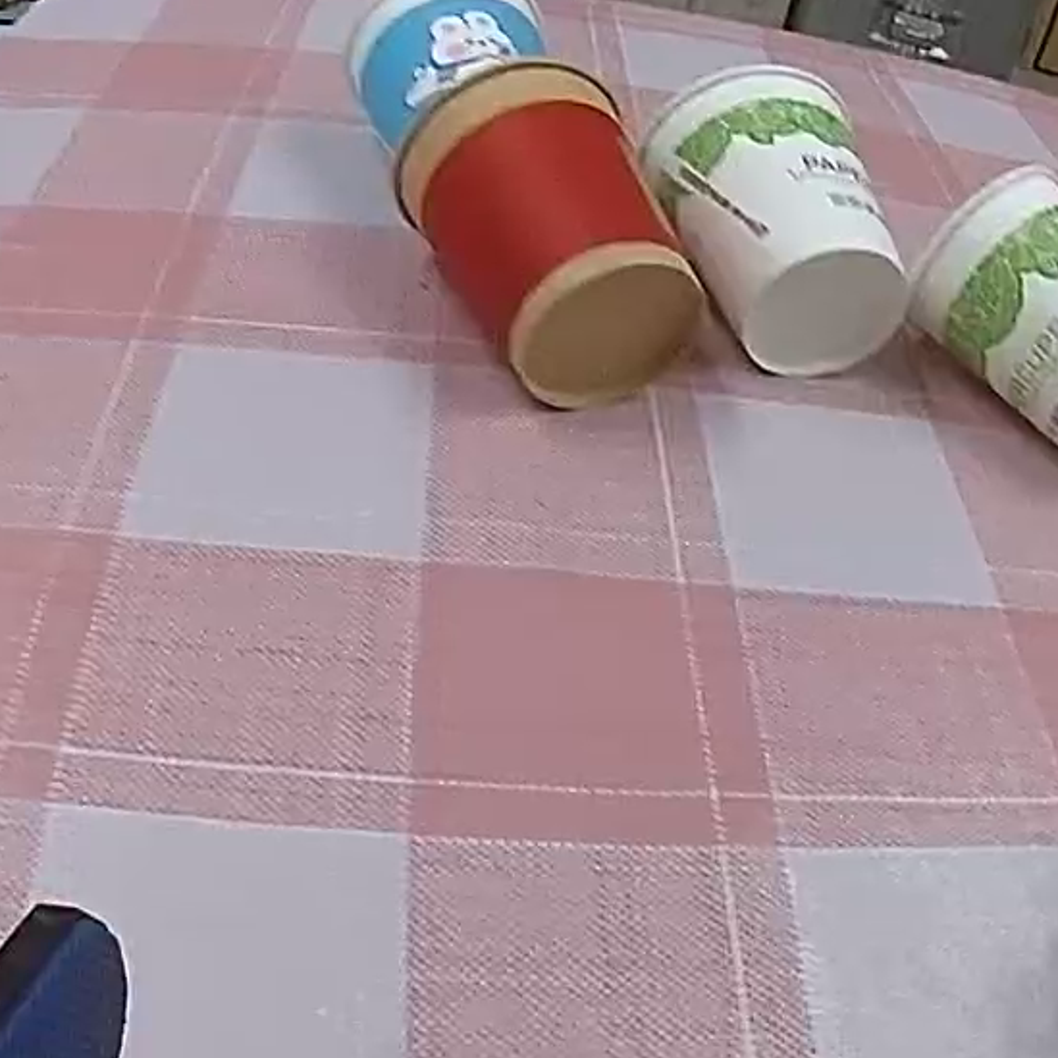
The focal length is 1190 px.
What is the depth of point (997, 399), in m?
0.382
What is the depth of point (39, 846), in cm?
21.2
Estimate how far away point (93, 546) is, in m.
0.267
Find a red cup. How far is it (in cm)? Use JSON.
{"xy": [569, 243], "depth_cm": 30.0}
